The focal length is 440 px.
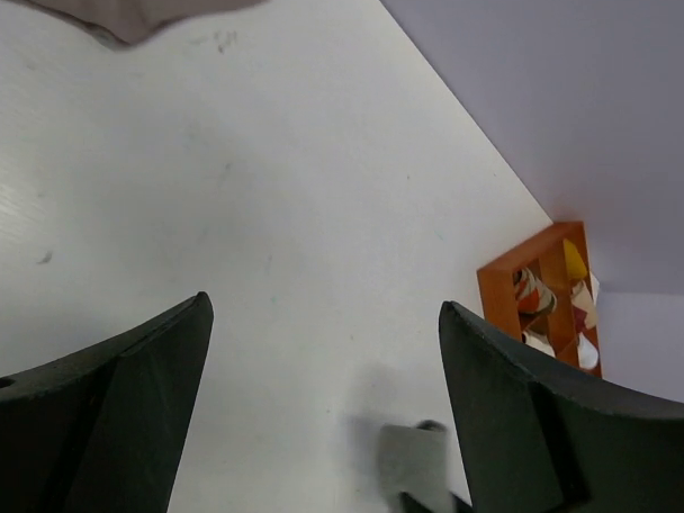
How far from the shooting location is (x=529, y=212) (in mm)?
696

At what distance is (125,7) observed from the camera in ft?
0.98

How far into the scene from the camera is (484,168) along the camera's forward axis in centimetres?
61.1

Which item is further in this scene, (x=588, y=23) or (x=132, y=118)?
(x=588, y=23)

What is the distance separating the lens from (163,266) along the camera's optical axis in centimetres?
33.0

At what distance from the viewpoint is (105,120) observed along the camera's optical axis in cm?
30.2

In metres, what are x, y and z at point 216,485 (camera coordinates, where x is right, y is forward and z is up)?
(-0.103, 0.359, -0.188)

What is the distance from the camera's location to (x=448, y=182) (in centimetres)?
55.7

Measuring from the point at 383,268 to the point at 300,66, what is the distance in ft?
0.72

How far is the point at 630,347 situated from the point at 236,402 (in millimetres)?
808

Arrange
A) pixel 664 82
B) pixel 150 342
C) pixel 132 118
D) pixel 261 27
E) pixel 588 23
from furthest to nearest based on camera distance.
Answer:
pixel 664 82 > pixel 588 23 > pixel 261 27 > pixel 132 118 > pixel 150 342

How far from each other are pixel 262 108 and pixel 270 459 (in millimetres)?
311

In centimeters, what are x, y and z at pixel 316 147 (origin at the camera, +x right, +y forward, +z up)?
(-2.4, 42.2, 10.4)

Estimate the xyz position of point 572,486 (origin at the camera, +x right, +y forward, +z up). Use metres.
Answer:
(0.034, 0.064, -0.034)

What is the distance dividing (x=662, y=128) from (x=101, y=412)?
61.2 centimetres

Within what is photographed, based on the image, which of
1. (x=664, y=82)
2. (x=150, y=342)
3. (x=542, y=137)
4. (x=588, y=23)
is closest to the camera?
(x=150, y=342)

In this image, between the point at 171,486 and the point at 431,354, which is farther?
the point at 431,354

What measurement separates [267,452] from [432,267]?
28.2cm

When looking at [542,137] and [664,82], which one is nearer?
[664,82]

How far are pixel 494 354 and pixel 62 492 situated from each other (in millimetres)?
85

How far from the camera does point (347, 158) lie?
447mm

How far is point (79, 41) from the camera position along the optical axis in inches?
11.46

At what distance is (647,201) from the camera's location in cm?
62.2
